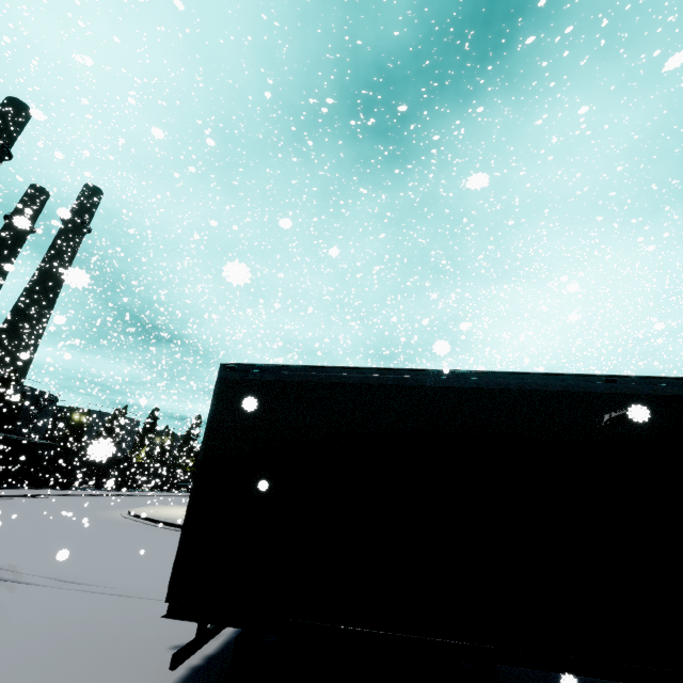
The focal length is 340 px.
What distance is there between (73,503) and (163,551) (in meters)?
23.1

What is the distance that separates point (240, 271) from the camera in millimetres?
1528

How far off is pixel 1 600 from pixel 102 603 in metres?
1.63

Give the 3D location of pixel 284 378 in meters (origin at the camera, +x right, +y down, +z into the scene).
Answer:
(-0.76, 0.49, 4.54)

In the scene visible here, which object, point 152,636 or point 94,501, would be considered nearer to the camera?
point 152,636

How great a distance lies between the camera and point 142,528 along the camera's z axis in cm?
1761

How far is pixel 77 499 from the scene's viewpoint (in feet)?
103

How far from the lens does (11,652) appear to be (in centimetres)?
434

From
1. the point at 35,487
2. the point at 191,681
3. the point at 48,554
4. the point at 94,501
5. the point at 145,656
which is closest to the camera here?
the point at 191,681

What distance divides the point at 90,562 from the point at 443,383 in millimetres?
12045

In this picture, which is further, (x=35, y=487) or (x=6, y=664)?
(x=35, y=487)

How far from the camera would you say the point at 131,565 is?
10.2 m

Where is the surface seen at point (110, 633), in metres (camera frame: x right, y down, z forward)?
(-3.45, 4.36, 5.10)

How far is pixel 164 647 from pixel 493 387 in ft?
19.0

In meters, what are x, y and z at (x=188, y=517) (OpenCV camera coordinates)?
(-1.78, 2.04, 3.96)

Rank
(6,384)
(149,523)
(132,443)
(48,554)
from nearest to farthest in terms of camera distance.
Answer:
(48,554)
(149,523)
(6,384)
(132,443)

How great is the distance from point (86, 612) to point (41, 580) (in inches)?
95.1

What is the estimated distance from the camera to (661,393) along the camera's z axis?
3943mm

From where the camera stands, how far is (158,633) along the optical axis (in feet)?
17.2

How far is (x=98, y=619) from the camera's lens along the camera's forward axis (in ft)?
18.2

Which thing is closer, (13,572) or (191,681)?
(191,681)

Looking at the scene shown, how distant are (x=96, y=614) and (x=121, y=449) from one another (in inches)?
3163

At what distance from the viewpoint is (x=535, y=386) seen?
4129mm
